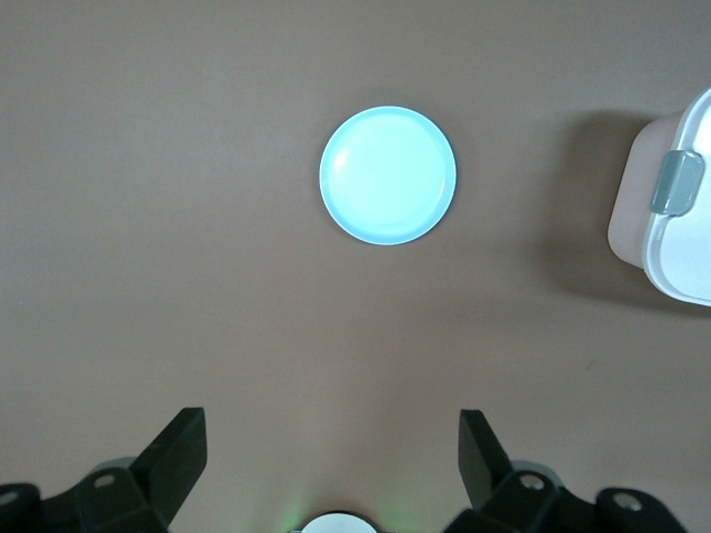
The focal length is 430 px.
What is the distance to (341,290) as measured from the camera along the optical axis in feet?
2.10

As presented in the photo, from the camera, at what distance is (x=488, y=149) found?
591mm

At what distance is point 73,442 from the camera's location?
28.14 inches

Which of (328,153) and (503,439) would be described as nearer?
(328,153)

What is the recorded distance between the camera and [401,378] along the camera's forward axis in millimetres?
664

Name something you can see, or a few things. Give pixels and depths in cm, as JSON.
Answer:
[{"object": "white lidded box", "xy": [671, 239], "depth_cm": 45.0}, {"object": "blue plate", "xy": [388, 176], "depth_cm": 59.8}]

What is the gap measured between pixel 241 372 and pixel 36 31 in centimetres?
56.0

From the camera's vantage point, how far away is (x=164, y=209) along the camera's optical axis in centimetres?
62.9

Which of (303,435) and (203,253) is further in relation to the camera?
(303,435)

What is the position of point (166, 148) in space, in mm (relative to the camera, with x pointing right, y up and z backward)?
(-276, 176, -612)

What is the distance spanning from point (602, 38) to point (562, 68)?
2.36 inches

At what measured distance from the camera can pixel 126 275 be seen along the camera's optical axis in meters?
0.65

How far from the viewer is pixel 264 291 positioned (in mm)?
647

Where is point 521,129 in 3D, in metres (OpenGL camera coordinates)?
(0.221, 0.194, -0.584)

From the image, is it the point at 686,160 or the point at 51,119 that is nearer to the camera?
the point at 686,160

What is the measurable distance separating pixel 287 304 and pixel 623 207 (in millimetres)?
481

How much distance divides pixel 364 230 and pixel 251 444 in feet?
1.30

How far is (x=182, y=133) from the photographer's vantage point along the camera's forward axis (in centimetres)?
60.7
